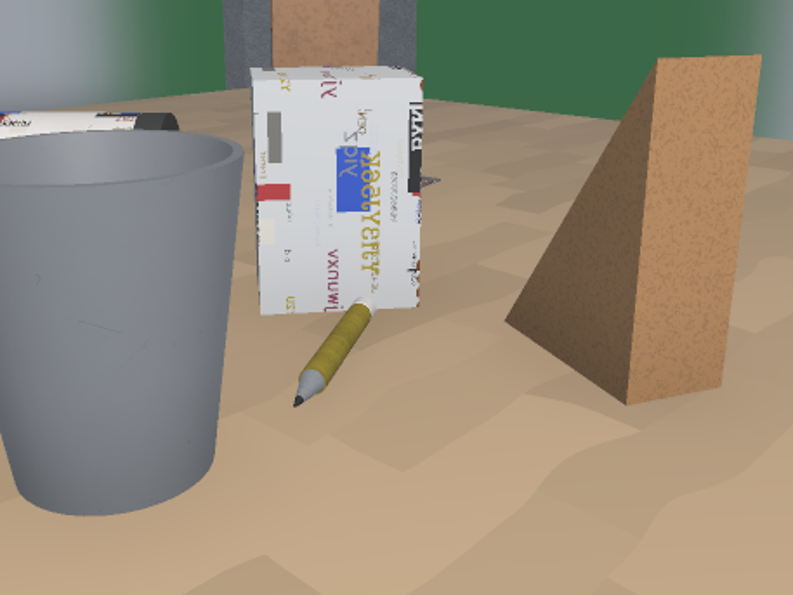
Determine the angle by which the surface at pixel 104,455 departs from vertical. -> 8°
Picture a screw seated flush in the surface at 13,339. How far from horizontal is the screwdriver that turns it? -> 8°
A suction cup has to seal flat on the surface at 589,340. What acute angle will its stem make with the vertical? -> 90°
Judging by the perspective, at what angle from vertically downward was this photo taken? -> 70°
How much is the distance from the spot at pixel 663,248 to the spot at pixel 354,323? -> 12.3 cm
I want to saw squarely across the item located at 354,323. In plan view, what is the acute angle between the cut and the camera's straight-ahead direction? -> 78°
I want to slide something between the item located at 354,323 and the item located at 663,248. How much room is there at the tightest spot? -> 5.5 cm
